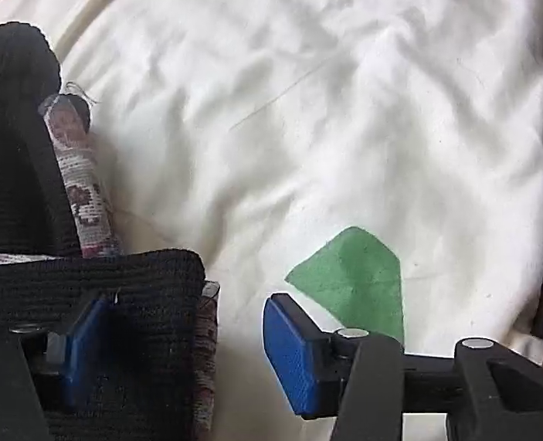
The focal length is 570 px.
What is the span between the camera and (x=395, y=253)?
22.9cm

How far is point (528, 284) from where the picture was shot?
0.692ft

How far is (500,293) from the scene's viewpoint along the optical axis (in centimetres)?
21.2

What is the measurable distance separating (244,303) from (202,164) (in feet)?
0.225

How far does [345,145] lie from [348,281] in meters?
0.069

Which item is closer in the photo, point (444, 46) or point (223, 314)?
point (223, 314)

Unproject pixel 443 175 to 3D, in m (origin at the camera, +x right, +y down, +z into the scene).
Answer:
(0.077, -0.019, 0.250)

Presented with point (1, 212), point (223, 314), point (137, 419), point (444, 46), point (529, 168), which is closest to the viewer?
point (137, 419)

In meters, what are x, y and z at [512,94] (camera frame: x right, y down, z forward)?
(0.124, -0.061, 0.271)

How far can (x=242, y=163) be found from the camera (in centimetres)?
25.4

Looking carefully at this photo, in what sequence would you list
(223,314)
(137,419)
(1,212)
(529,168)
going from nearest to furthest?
(137,419)
(1,212)
(223,314)
(529,168)

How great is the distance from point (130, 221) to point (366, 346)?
0.526 feet

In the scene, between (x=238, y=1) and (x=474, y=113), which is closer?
(x=474, y=113)

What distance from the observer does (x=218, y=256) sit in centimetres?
23.0

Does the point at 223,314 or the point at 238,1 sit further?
the point at 238,1

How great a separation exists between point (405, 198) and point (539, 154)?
7.0cm

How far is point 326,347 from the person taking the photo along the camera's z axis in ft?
0.334

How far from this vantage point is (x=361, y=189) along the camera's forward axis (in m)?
0.246

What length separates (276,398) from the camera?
19.8 cm

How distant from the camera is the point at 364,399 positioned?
0.253 ft

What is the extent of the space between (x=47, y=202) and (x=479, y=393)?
0.162 metres

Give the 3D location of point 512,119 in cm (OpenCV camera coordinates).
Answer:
(11.9, -4.7, 26.3)

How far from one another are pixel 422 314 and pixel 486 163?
8.2cm
